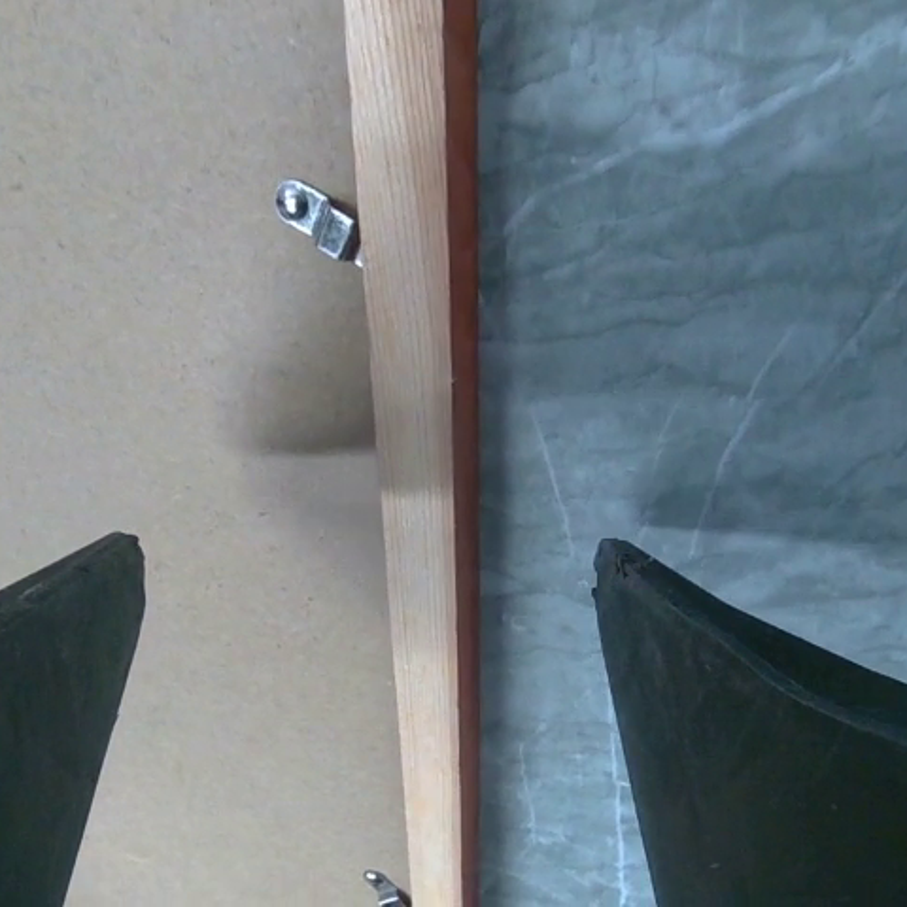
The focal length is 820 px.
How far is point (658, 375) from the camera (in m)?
0.142
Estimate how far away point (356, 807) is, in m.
0.227
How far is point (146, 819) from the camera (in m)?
0.269
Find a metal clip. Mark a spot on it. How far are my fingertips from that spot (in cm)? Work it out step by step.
Where the fingertips would meet: at (366, 553), depth ≈ 14.9 cm
Metal clip: at (308, 208), depth ≈ 14.3 cm
Forward = object depth - fingertip depth = 14.3 - 14.9 = -0.6 cm
Right of the fingertips ≈ -1.0 cm
Down from the fingertips ≈ -6.1 cm
Total distance = √(forward² + right² + down²) = √((-0.6)² + (-1.0)² + (-6.1)²) = 6.2 cm
